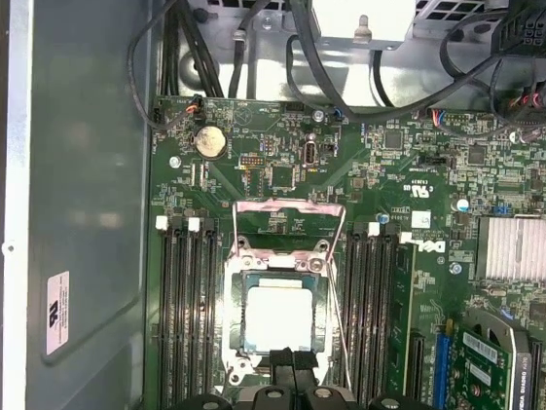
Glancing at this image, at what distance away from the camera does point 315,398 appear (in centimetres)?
10.8

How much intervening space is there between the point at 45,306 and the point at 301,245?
0.531ft

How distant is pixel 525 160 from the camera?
0.880ft

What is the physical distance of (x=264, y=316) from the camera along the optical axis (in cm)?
25.7

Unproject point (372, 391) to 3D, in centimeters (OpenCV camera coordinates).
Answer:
(7.0, 13.1, 26.6)

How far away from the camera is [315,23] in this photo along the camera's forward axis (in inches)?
7.20

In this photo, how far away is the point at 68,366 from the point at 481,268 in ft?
0.83

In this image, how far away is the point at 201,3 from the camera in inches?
10.38

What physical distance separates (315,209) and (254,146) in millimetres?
60

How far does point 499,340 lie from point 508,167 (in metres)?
0.12

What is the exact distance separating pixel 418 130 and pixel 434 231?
71 millimetres

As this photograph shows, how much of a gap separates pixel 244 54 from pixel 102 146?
0.13 meters

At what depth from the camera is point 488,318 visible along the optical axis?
0.22 meters

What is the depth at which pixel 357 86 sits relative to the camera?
27.9 cm

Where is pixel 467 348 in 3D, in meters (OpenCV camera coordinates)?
(0.120, 0.088, 0.233)

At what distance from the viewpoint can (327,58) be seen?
0.913ft

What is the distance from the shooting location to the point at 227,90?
27.8 centimetres

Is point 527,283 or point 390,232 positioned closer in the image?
point 390,232

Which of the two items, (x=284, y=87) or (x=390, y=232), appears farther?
(x=284, y=87)

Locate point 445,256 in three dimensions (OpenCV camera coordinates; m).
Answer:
(0.121, 0.036, 0.268)
